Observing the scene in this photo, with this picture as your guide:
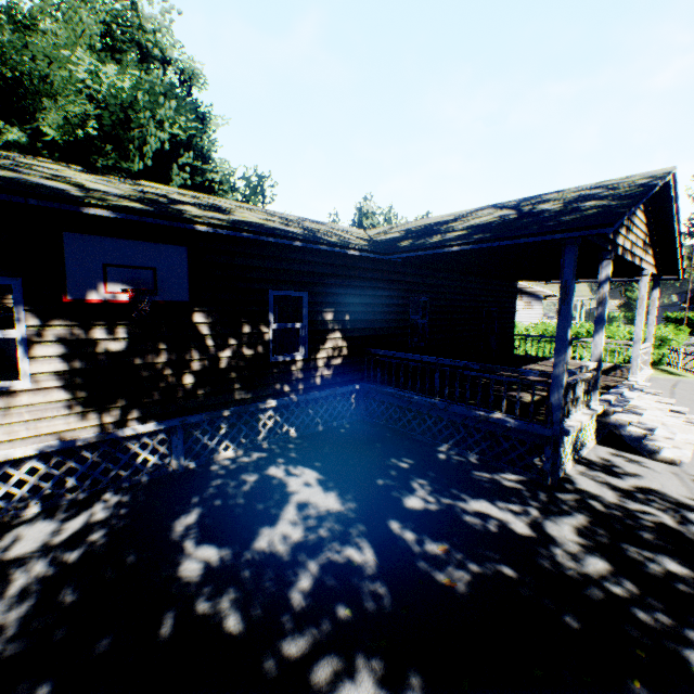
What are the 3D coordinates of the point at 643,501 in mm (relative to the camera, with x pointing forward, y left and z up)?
(5930, -5068, -2641)

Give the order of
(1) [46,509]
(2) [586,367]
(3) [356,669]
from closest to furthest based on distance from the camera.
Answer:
(3) [356,669]
(1) [46,509]
(2) [586,367]

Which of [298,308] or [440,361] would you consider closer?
[440,361]

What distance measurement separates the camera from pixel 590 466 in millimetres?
7215

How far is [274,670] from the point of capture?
10.1 feet

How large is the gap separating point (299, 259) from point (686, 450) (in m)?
9.64

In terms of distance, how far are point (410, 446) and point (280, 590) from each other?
4768 millimetres

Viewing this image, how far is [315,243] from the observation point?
267 inches

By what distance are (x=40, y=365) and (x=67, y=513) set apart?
2.30m

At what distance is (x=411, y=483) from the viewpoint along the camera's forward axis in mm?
6430

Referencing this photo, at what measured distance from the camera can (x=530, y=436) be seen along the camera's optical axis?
6637mm

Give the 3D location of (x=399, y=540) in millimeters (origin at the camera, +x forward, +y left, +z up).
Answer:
(4840, -734, -2700)

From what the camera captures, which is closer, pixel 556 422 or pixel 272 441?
pixel 556 422

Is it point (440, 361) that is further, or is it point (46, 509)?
point (440, 361)

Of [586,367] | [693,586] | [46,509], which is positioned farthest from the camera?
[586,367]

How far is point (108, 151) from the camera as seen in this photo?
2239cm

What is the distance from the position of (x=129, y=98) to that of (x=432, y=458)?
85.0 feet

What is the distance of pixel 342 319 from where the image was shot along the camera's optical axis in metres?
9.13

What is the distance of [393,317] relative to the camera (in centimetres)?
1050

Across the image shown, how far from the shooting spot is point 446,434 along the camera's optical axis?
800 cm

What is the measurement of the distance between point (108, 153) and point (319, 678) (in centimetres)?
2902

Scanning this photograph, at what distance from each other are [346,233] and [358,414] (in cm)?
579

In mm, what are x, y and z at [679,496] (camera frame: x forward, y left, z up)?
(6121, -5863, -2630)
